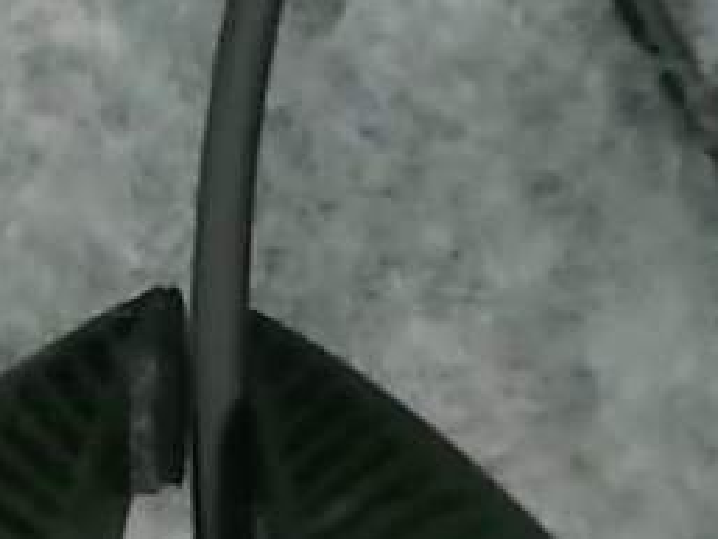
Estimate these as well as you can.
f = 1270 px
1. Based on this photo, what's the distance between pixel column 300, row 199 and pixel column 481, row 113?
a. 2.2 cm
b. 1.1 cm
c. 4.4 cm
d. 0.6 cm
a
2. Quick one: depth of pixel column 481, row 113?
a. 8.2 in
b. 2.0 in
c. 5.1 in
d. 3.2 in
c
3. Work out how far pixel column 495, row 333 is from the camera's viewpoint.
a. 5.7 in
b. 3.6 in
a
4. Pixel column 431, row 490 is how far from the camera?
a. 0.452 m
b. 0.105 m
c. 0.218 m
b
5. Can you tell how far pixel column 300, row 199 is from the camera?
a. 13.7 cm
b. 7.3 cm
a
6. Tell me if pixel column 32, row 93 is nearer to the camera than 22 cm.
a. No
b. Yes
b
